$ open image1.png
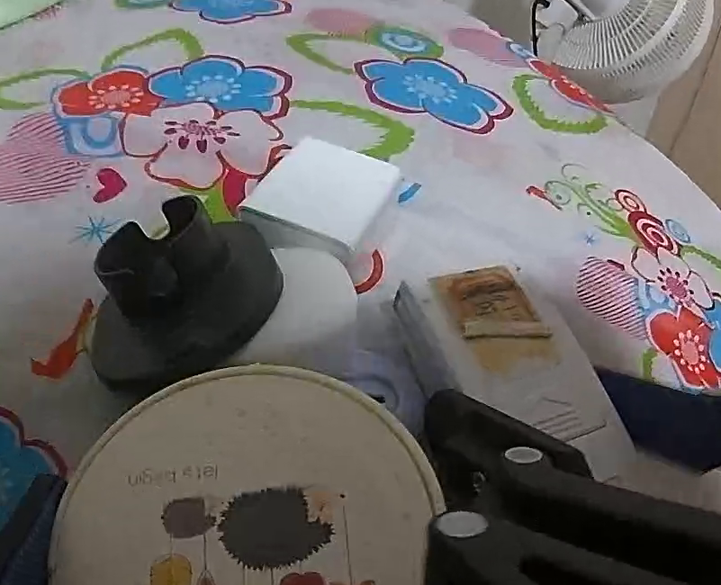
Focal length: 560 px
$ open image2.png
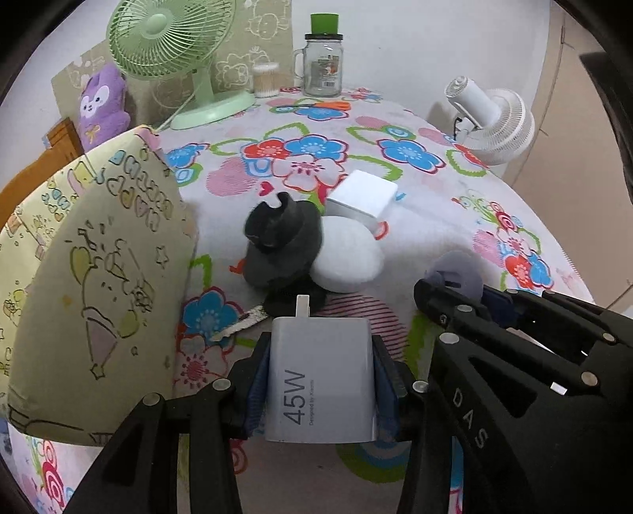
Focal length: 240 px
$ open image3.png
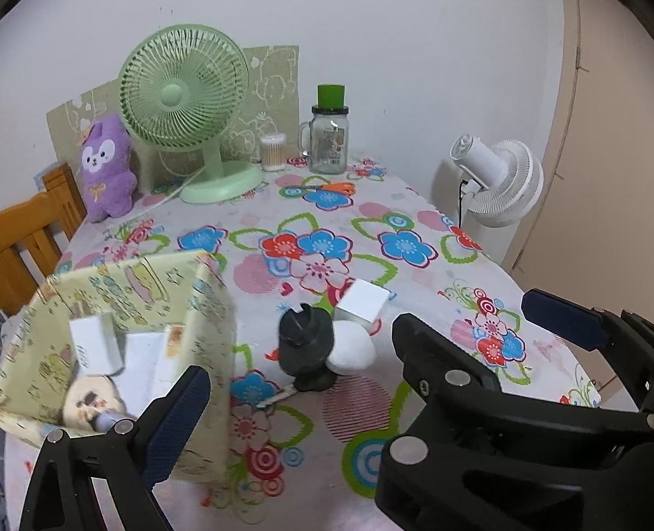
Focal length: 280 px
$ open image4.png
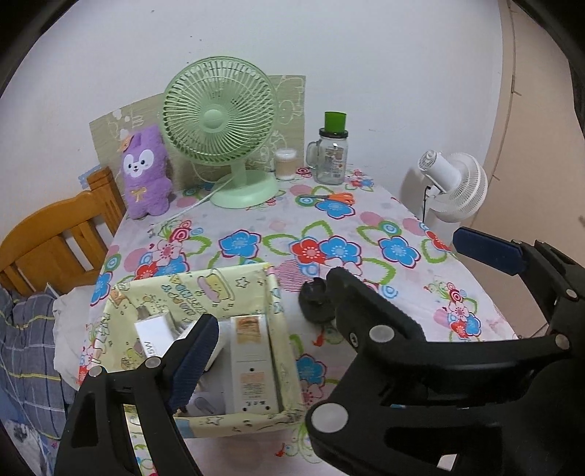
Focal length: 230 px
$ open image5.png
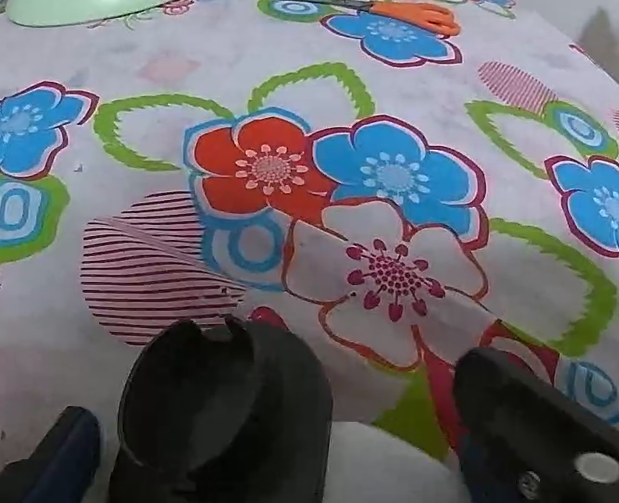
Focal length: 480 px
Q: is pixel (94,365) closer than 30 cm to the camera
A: Yep
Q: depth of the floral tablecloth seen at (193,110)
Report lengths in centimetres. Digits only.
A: 20.5
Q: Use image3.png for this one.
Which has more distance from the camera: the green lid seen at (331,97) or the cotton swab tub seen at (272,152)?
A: cotton swab tub
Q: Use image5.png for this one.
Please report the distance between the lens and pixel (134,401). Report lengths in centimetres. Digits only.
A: 9.6
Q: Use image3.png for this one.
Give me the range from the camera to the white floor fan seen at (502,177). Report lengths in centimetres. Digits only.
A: 63.9
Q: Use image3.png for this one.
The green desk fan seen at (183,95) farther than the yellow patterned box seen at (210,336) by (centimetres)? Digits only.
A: 13.0
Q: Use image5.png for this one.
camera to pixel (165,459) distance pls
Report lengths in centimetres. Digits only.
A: 8.8
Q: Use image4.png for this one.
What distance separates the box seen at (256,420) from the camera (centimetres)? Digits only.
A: 12.0
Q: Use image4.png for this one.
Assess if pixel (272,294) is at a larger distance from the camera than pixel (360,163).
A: Nope
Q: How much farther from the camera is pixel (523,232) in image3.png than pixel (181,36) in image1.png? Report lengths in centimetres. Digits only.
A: 78.7
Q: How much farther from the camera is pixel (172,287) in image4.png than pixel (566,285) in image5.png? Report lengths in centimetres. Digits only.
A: 5.4
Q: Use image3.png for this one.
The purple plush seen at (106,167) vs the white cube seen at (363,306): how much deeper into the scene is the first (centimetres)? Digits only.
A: 13.7
